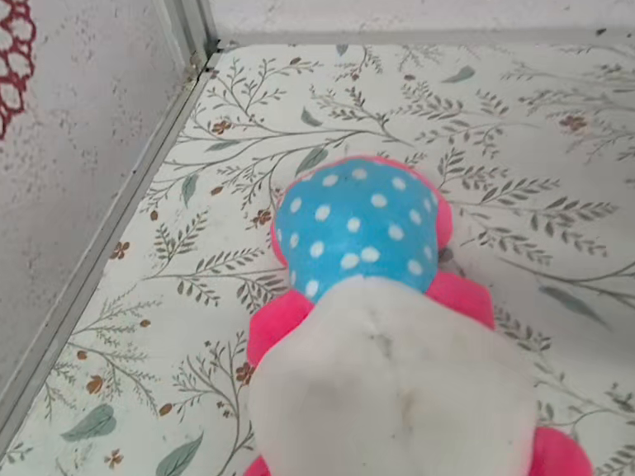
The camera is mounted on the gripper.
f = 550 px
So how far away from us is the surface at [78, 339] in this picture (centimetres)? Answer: 34.9 centimeters.
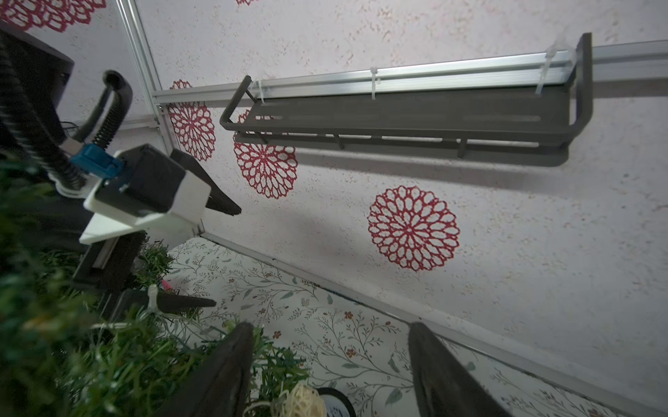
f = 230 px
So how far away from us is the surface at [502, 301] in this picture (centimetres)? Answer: 40.5 centimeters.
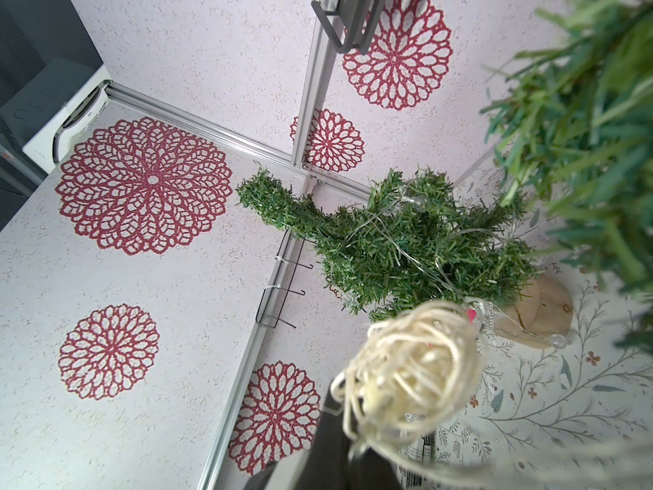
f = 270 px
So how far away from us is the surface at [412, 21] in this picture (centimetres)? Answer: 45.6 centimeters.
